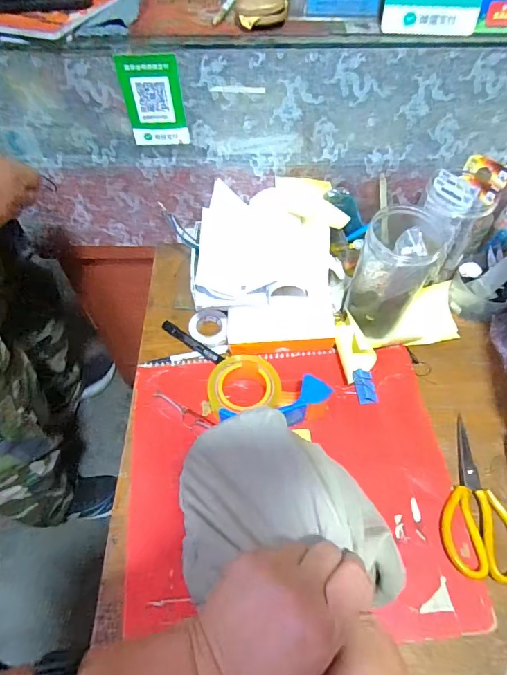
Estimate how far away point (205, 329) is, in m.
0.67
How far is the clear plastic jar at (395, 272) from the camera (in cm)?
62.4
